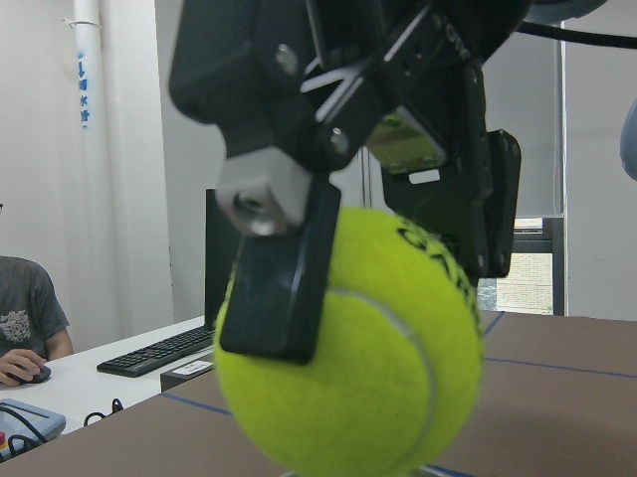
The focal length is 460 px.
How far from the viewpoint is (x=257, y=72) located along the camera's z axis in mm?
91

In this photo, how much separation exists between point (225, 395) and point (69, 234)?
267.7cm

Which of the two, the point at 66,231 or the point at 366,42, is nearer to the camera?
the point at 366,42

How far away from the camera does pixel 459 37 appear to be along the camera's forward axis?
142 mm

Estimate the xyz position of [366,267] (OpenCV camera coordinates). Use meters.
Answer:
(0.010, 0.006, 0.098)

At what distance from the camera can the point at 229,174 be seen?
96 mm

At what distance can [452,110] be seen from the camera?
0.500ft

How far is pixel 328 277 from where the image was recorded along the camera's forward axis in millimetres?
99

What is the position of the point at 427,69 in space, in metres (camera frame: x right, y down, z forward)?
(0.034, -0.053, 0.142)

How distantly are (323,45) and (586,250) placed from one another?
7.673ft

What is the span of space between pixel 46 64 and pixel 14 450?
2.320 m

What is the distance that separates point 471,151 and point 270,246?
8.6 centimetres

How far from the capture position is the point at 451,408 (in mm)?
102

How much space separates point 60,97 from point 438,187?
275.0cm

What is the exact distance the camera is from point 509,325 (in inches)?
42.91

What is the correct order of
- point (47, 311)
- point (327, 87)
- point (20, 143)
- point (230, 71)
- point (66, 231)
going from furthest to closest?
point (66, 231) > point (20, 143) > point (47, 311) > point (327, 87) > point (230, 71)

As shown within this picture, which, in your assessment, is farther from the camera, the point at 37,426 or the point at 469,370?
the point at 37,426

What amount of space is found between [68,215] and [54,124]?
18.63 inches

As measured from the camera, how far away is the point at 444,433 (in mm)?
106

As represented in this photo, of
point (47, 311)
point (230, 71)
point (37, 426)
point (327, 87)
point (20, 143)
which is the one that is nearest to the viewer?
point (230, 71)

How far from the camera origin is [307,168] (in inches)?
4.02

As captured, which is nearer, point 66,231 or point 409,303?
point 409,303

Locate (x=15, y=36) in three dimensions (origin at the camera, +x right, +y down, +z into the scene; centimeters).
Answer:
(-148.7, -100.4, 225.0)
